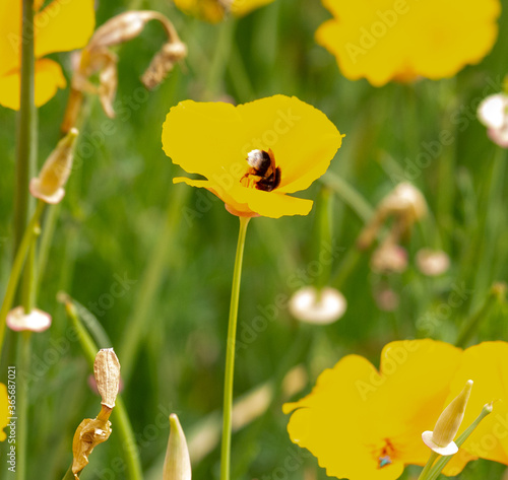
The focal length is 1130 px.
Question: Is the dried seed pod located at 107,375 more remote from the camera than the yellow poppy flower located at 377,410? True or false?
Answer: False.

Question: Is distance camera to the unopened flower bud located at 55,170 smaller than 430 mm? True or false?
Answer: True.

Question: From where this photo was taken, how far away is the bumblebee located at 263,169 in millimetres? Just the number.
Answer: 348

